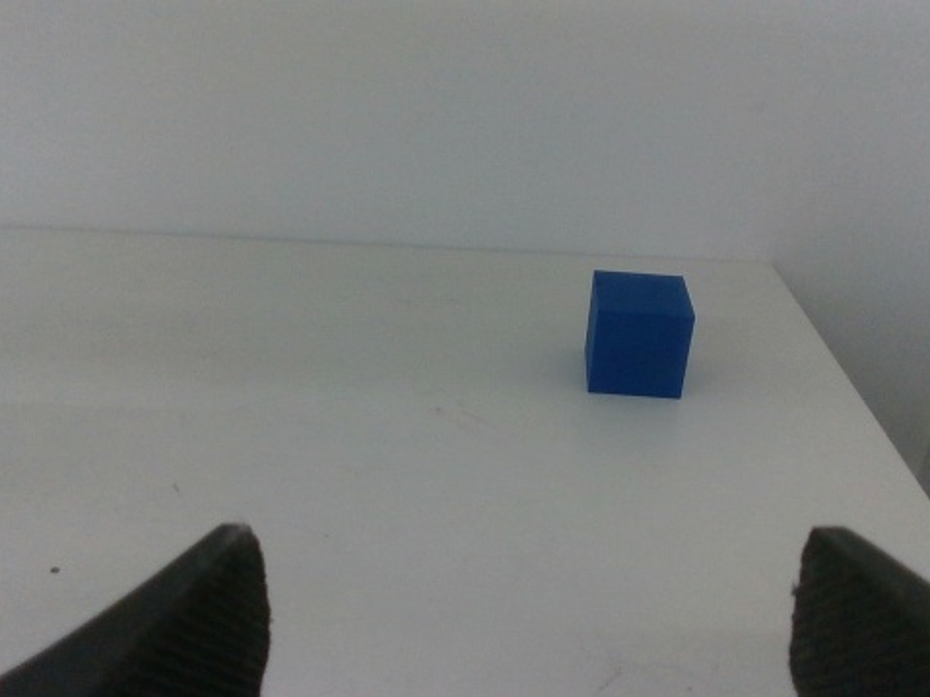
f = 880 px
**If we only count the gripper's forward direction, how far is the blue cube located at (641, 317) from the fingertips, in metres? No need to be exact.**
0.33 metres

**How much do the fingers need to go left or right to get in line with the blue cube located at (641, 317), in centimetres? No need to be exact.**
right: 7 centimetres

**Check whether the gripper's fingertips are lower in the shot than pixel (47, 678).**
no

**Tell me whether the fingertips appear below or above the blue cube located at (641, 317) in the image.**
below

